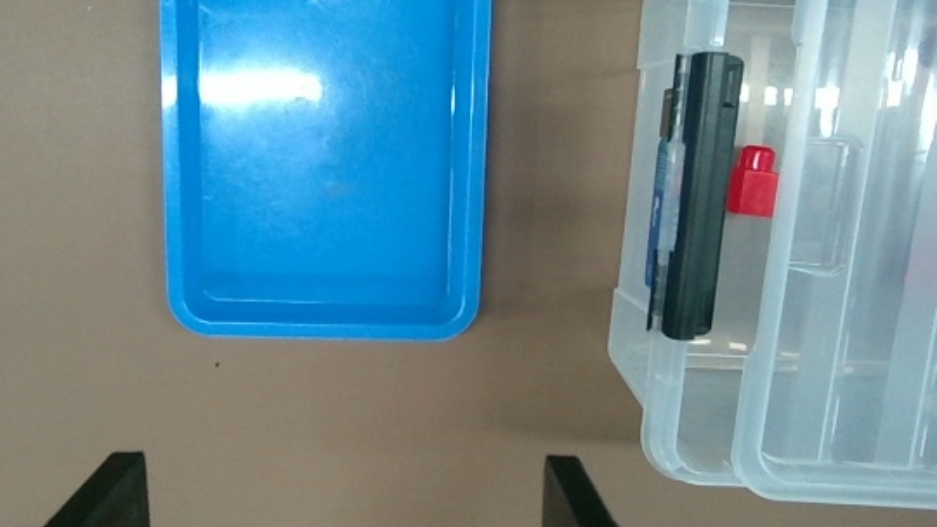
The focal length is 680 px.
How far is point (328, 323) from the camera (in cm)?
58.0
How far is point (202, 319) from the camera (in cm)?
57.6
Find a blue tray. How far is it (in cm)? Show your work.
Position in the image: (327, 132)
Endpoints: (164, 130), (486, 137)
Size in the image = sqrt((486 - 164)**2 + (137 - 130)**2) = 322 px
True size ~ 26.4 cm
Depth = focal length * true size / size in the image = 680 * 26.4 / 322 = 55.8 cm
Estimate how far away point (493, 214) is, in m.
0.589
